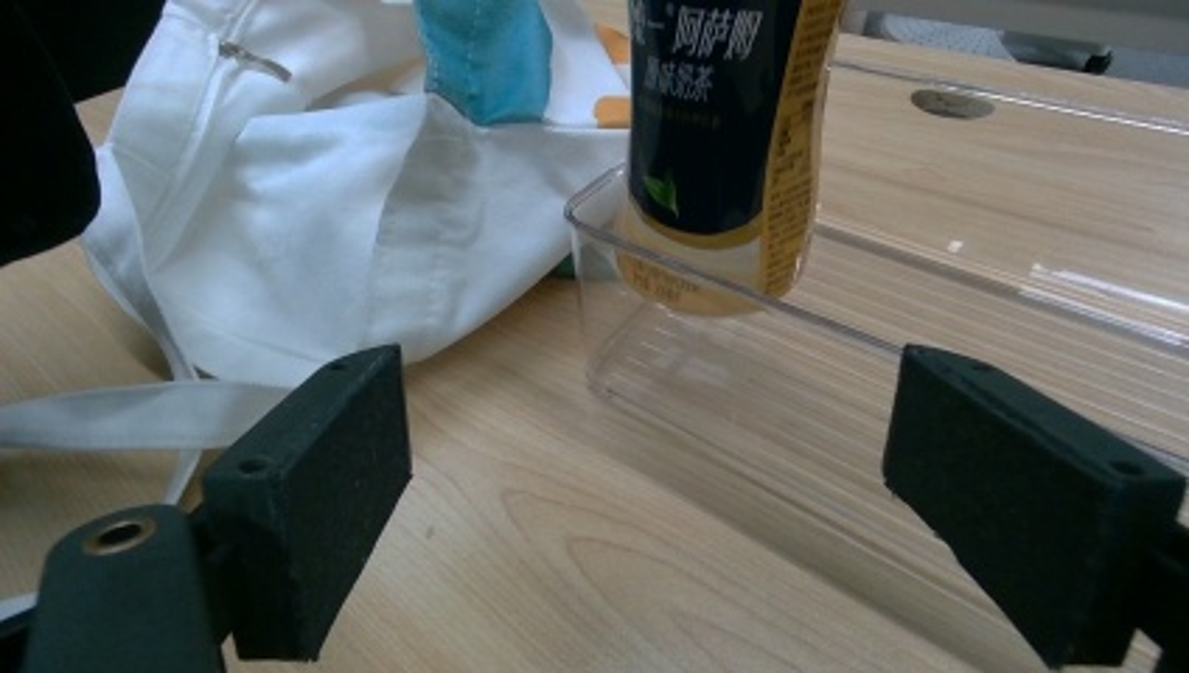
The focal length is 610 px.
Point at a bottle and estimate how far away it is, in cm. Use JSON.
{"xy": [727, 54], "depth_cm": 14.0}
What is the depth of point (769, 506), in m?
0.20
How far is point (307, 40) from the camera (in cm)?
35.0
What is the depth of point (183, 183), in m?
0.28
